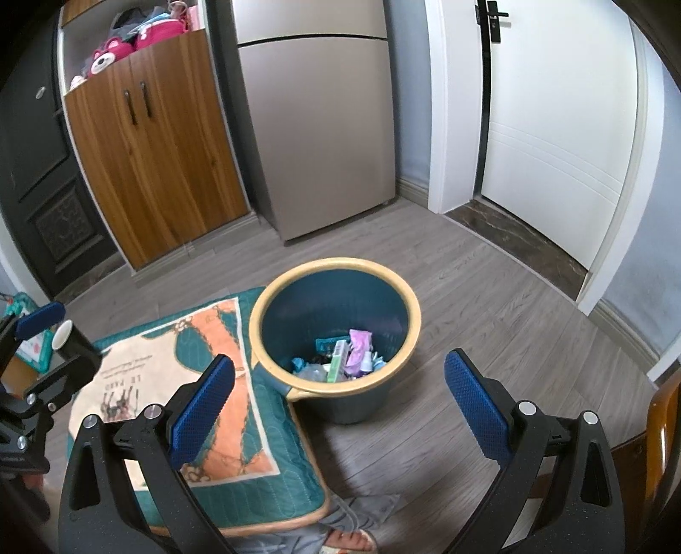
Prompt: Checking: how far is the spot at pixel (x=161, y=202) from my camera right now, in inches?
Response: About 31.9 in.

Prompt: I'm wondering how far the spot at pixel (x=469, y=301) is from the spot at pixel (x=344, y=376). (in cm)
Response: Just about 45.5 cm.

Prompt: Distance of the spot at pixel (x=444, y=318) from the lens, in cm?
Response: Estimated at 67.5 cm.

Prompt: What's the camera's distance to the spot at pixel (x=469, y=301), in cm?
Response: The spot at pixel (x=469, y=301) sits about 70.7 cm away.

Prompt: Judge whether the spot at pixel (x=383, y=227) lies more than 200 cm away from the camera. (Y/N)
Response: N

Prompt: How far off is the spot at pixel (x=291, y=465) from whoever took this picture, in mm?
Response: Around 254 mm.

